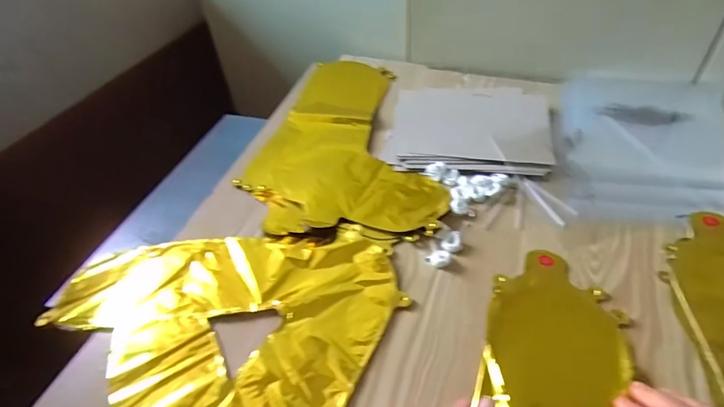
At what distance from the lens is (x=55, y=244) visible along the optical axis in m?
0.875

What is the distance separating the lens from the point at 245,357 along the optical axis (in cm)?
40.8

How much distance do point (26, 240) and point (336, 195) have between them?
656mm

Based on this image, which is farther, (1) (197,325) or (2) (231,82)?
(2) (231,82)

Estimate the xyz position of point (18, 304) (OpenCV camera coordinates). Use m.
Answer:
(-0.660, 0.193, 0.823)

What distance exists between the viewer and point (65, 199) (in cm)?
89.3

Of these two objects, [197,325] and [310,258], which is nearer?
[197,325]

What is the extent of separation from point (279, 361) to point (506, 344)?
0.212 meters

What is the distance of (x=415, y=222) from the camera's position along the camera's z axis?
52.1 cm

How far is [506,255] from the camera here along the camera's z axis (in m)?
0.477

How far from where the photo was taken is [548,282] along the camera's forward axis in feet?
1.467

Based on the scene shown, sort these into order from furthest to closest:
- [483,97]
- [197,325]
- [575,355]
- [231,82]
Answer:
[231,82] → [483,97] → [197,325] → [575,355]

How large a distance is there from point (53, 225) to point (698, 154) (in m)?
1.204

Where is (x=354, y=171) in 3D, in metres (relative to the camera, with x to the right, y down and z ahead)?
(-0.010, -0.044, 0.586)

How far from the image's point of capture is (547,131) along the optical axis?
2.019ft

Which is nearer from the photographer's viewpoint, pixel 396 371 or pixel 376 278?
pixel 396 371

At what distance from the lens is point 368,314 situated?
43.0cm

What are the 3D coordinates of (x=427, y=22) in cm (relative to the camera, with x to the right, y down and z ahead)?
(11.5, -31.8, 75.6)

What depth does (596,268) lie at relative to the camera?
45.7cm

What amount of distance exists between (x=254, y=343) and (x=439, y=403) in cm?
18.1

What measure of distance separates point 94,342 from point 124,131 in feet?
2.373

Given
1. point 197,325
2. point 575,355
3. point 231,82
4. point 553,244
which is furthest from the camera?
point 231,82

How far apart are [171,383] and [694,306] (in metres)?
0.500
